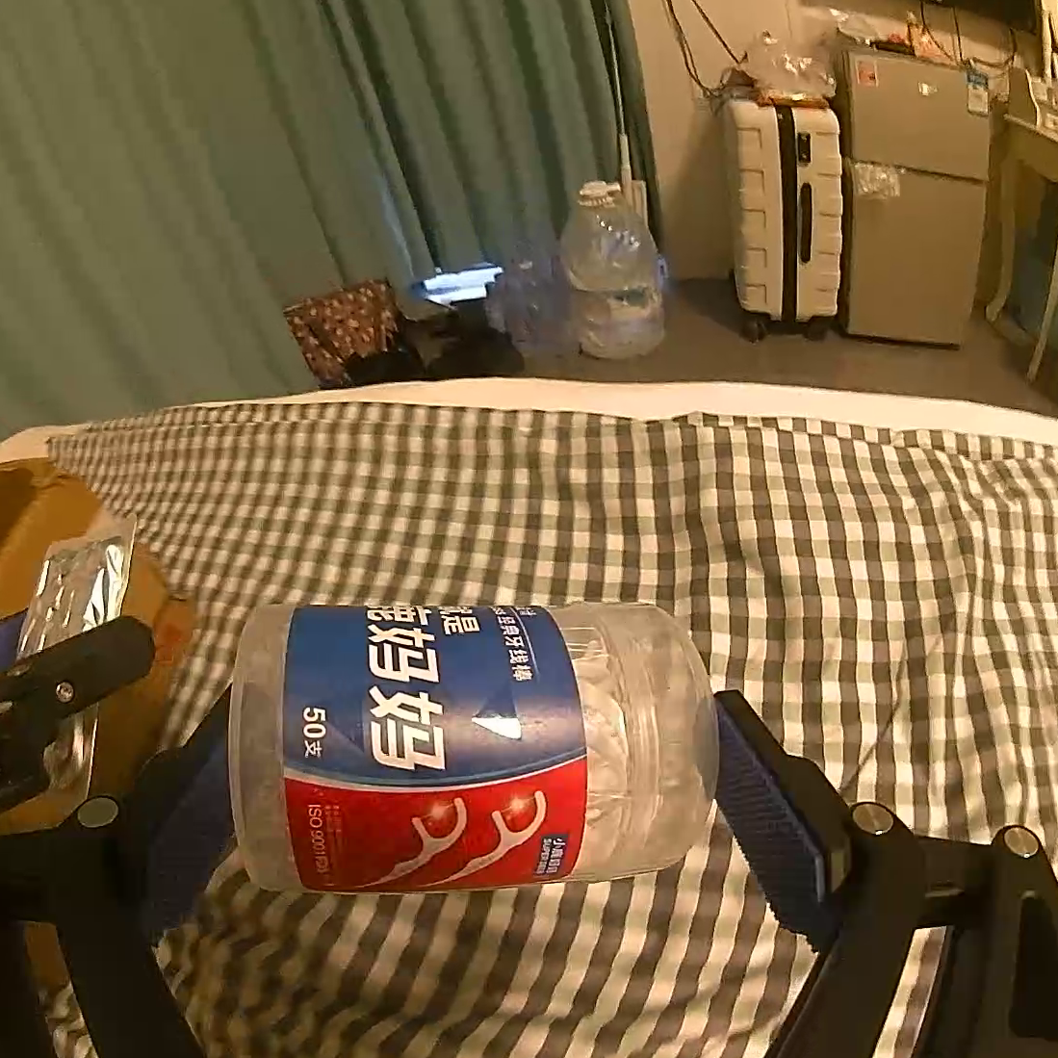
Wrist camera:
> Find the distance between the blue label at pixel 393,697 and the camera. Round it.
Relative to the camera, the blue label at pixel 393,697 sits at a depth of 10 cm.
> Find the real distance, not the image one, between the plastic bottle at pixel 543,745 and the blue label at pixel 393,697. Round it.
The distance from the plastic bottle at pixel 543,745 to the blue label at pixel 393,697 is 3 cm.
> Which of the two, the plastic bottle at pixel 543,745 or the grey-and-white checked cover at pixel 993,632, is further from the camera?
Of the pair the plastic bottle at pixel 543,745 and the grey-and-white checked cover at pixel 993,632, the one farther out is the grey-and-white checked cover.
> Okay, and how long is the blue label at pixel 393,697? Round it.
At full length, the blue label at pixel 393,697 measures close to 5 cm.
